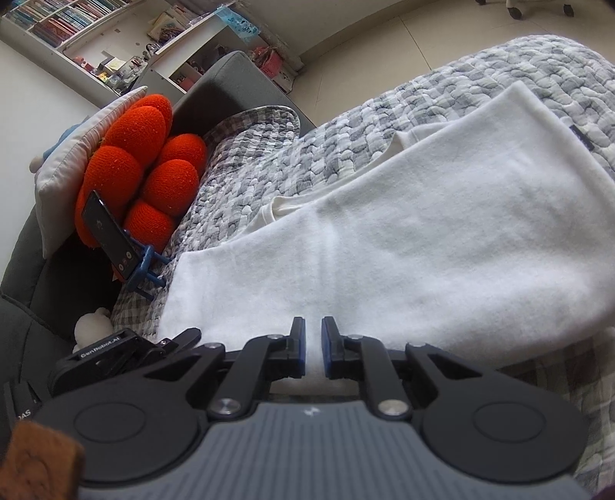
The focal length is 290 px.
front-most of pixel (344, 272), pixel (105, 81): Pixel (344, 272)
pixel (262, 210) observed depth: 0.273 metres
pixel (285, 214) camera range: 0.255 metres
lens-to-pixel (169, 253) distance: 0.481 metres
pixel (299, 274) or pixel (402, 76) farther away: Pixel (402, 76)
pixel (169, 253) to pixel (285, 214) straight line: 0.328 metres
